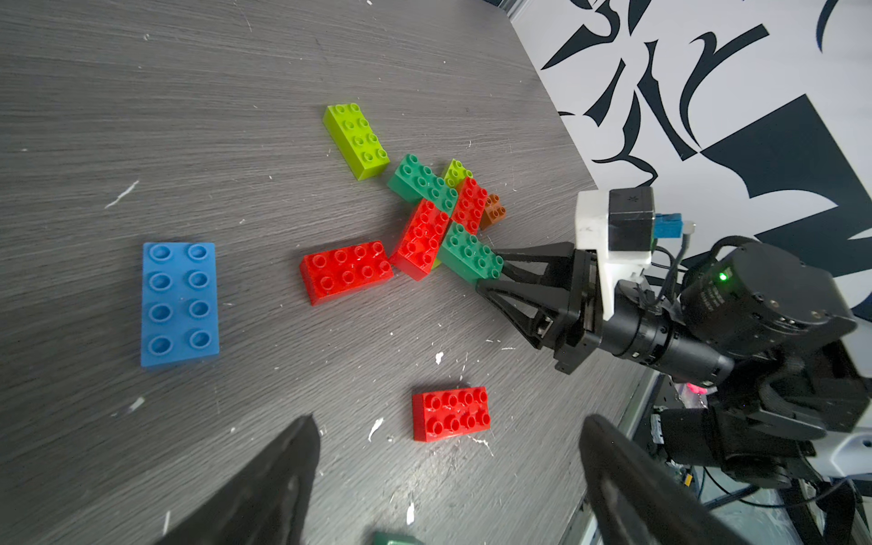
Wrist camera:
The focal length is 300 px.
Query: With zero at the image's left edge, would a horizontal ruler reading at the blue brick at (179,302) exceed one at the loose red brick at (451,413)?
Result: no
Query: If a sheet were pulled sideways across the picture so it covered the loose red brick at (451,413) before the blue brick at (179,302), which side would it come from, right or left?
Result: right
